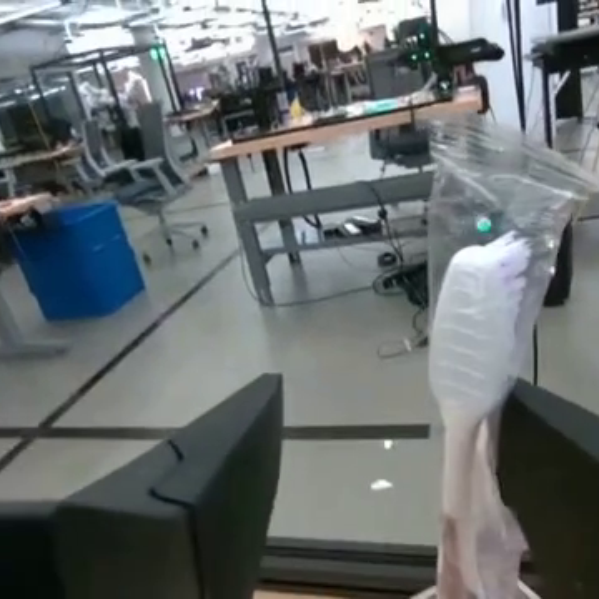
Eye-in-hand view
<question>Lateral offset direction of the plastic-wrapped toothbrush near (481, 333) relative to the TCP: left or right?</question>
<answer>Confirmed: right.</answer>
